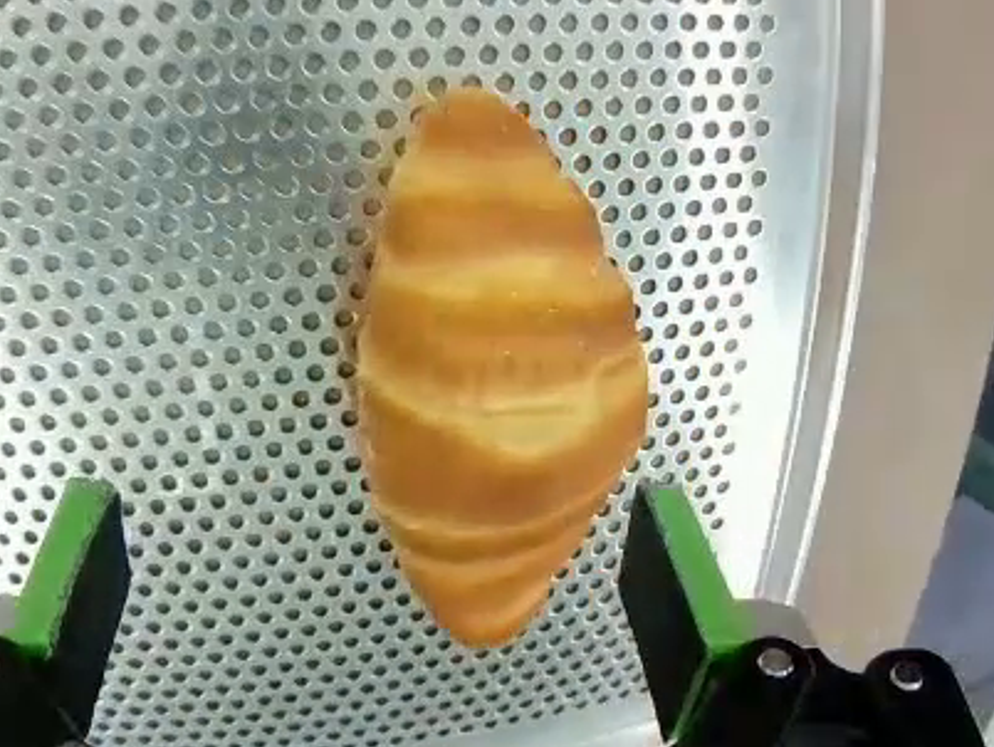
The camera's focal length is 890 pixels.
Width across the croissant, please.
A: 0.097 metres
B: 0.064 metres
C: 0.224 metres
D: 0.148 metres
B: 0.064 metres
